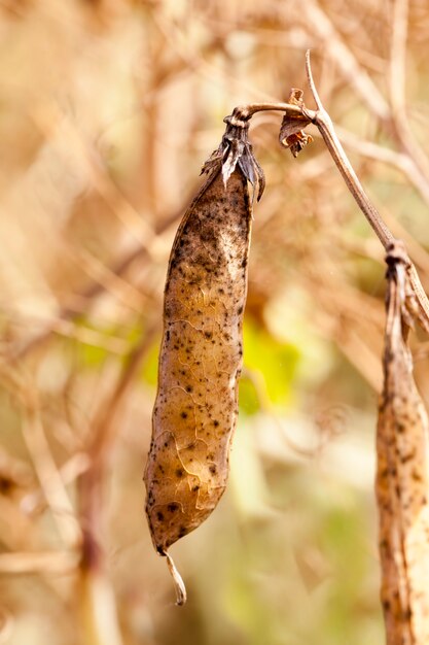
Physically, the brown seed pod at x=202, y=345 is about 8 cm in length.
The scene depth at the brown seed pod at x=202, y=345 is 24 cm.
